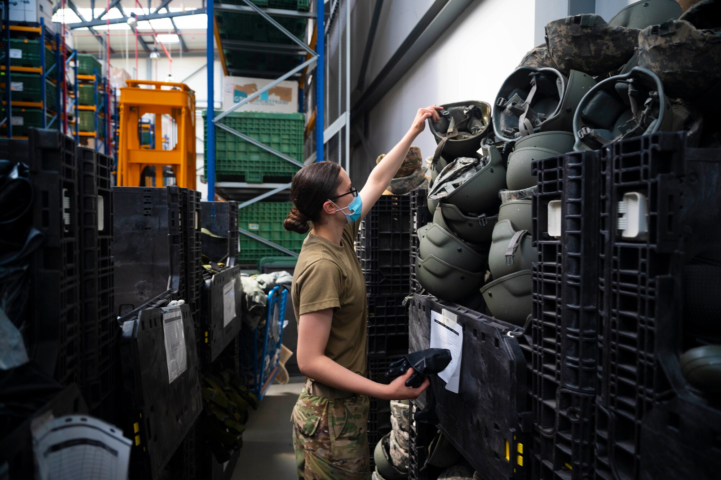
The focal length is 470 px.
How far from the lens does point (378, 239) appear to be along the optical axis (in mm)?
2615

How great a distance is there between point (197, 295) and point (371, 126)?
6629 mm

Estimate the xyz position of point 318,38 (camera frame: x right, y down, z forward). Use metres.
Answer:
(-0.51, -2.45, 5.75)

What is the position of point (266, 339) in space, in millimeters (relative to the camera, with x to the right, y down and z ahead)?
(-750, 797, 3777)

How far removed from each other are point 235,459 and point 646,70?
3.20m

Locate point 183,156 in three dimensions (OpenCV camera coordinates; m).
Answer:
(-2.15, -1.01, 5.74)

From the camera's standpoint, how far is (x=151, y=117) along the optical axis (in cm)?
1281

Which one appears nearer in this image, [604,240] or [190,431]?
[604,240]

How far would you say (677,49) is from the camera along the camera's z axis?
1176 mm

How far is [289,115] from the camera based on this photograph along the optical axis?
576 centimetres

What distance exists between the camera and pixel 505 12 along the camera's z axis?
3.30 m

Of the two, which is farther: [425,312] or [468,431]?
[425,312]

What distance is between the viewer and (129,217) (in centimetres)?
224

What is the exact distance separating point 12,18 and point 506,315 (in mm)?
8479

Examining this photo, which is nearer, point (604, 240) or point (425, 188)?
point (604, 240)

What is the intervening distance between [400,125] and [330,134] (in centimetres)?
100

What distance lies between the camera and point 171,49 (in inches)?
584

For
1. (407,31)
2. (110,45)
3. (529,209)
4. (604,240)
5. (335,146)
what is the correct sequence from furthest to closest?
(110,45) > (335,146) > (407,31) > (529,209) > (604,240)

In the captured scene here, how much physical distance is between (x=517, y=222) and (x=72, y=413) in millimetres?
1268

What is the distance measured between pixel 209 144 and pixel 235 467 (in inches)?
143

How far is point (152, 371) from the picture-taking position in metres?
1.52

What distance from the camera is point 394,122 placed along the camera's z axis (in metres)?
6.93

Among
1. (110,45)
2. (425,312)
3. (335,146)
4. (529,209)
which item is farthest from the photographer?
(110,45)
